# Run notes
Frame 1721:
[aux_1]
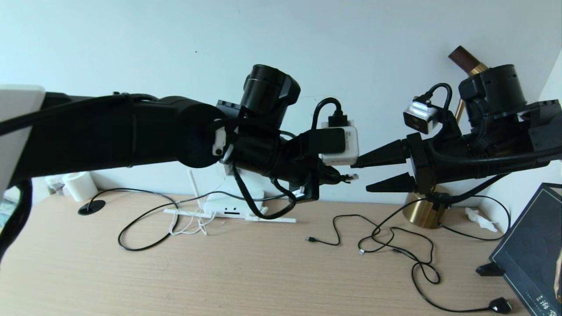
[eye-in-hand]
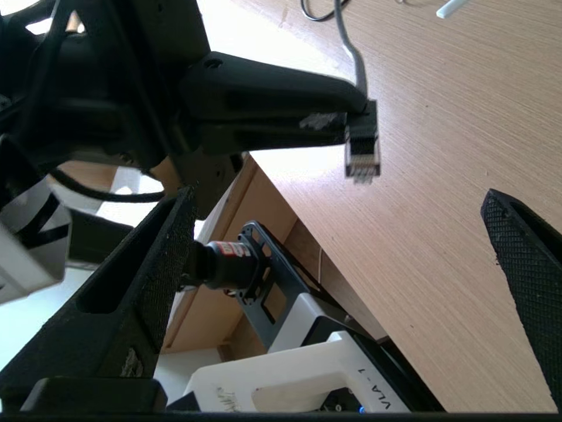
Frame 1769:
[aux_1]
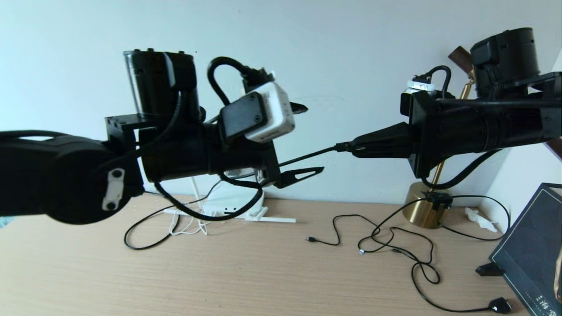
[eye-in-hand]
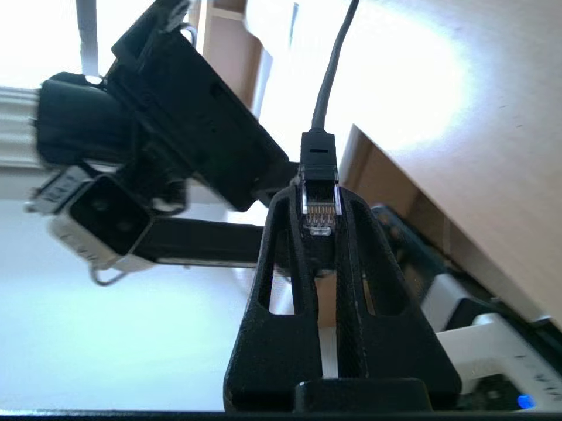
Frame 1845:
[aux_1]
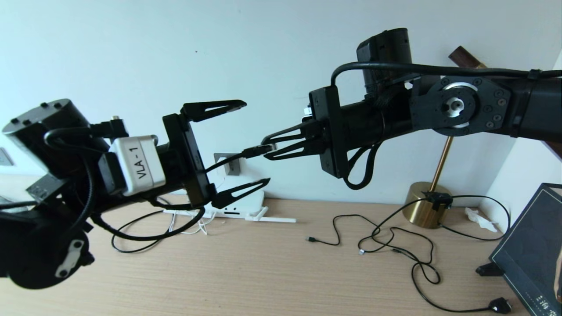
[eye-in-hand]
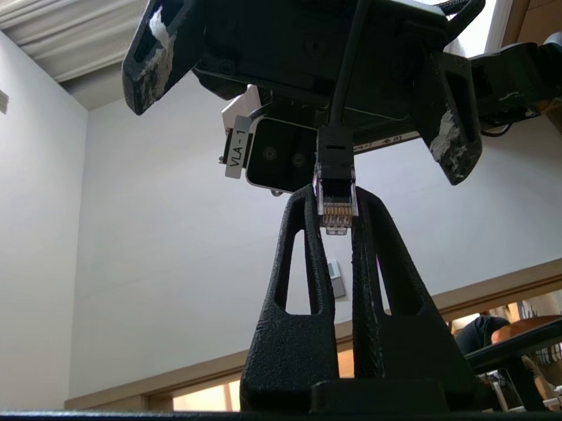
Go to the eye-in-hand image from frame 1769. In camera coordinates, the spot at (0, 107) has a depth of 89.3 inches.
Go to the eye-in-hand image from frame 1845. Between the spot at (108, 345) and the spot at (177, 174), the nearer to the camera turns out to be the spot at (108, 345).
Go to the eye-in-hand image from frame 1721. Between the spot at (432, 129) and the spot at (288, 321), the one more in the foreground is the spot at (432, 129).
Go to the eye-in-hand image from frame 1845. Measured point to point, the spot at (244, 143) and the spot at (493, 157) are 72.8 inches apart.
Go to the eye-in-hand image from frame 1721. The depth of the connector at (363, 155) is 5.2 inches.
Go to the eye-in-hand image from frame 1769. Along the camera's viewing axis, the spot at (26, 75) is 90.5 inches out.
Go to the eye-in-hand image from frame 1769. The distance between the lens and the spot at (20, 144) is 93.1 inches.
